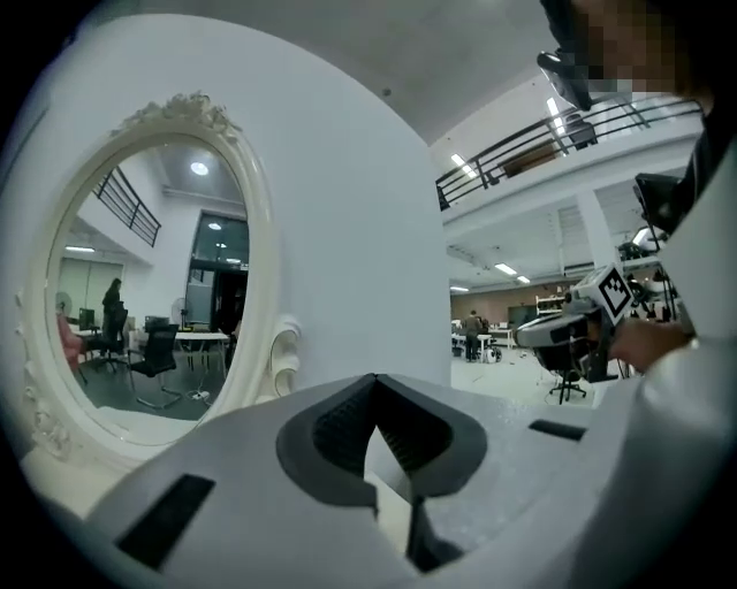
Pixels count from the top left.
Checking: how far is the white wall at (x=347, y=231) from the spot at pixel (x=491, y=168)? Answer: About 368.5 cm.
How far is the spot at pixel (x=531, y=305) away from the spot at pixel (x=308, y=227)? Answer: About 660.7 cm.
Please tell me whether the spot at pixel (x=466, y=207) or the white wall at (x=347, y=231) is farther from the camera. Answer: The spot at pixel (x=466, y=207).
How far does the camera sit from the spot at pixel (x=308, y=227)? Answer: About 34.0 cm.
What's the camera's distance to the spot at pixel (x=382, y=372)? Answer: About 40.2 cm.
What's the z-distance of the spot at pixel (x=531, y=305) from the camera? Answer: About 436.1 cm.
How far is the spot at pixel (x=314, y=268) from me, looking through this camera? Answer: About 34.1 cm.
